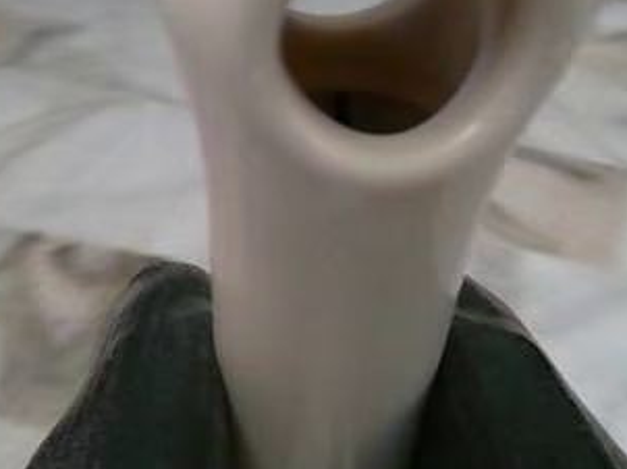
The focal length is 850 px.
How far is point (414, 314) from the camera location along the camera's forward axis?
66mm

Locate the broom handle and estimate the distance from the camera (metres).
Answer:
(374, 71), 0.066 metres

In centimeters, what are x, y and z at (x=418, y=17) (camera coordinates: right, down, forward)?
(0.8, -1.6, 6.5)

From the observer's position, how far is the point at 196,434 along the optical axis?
66 millimetres

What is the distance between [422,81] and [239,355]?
2.7cm

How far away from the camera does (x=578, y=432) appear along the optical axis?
6.8cm

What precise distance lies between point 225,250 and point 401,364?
0.057 ft

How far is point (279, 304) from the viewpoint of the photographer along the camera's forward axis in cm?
6.5

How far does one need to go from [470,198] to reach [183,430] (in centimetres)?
2.8

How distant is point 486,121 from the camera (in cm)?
6.0

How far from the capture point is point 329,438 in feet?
0.240

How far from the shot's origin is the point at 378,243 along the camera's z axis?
6.1 cm

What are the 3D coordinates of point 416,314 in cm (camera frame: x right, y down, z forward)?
(0.8, 0.6, 6.6)

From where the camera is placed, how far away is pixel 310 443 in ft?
0.241
